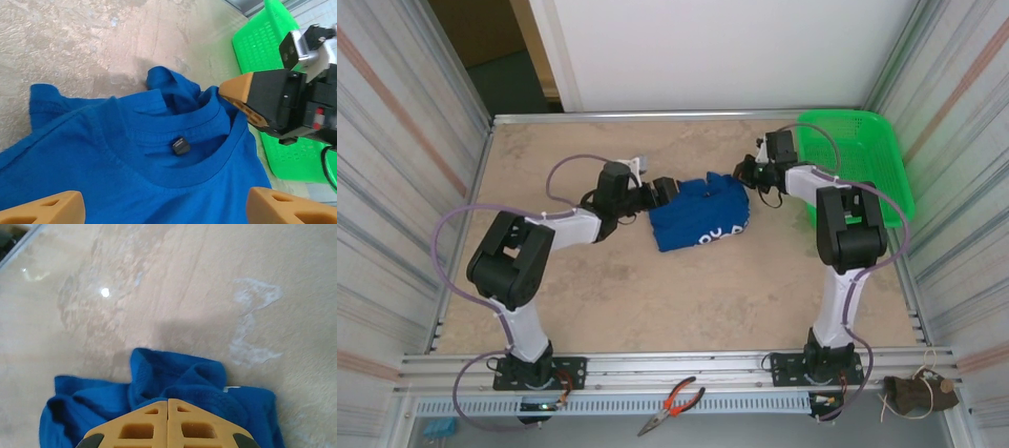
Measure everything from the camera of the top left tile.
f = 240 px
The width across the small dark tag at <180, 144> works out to 0.016 m.
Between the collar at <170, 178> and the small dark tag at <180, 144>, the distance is 0.038 m.
